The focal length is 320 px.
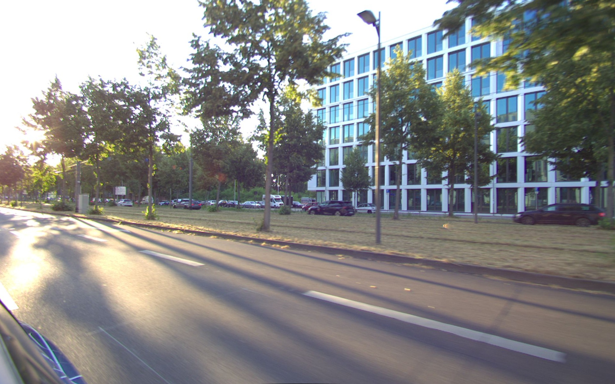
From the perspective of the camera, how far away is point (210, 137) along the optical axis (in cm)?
3316

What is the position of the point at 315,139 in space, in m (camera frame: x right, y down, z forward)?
(1.04, -4.01, 25.76)

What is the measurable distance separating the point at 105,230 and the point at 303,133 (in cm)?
1621

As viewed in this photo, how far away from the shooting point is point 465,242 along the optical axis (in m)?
10.2

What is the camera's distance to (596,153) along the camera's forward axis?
2273cm

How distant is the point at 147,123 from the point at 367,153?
35.1 meters

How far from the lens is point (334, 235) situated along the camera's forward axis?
1171cm

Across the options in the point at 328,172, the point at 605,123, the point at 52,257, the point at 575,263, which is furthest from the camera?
the point at 328,172

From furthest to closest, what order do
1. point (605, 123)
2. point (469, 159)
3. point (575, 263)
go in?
1. point (469, 159)
2. point (605, 123)
3. point (575, 263)

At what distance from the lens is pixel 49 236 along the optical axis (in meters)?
12.6

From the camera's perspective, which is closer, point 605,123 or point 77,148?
point 605,123

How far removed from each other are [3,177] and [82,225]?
45.2 meters

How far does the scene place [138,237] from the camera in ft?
39.4

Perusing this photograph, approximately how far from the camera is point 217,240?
1094cm

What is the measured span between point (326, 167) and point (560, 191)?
3066 cm

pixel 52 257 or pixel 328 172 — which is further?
pixel 328 172

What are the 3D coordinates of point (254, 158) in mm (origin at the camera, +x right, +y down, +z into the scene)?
(-7323, -4805, 48339)

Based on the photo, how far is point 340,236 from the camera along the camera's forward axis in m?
11.3

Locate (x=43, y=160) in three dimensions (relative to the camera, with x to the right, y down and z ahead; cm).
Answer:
(-2483, -286, 3061)

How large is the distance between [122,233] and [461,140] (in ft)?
83.2

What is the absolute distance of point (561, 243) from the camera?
972 cm

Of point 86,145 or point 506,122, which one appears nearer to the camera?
point 86,145

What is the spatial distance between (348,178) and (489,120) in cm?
1501
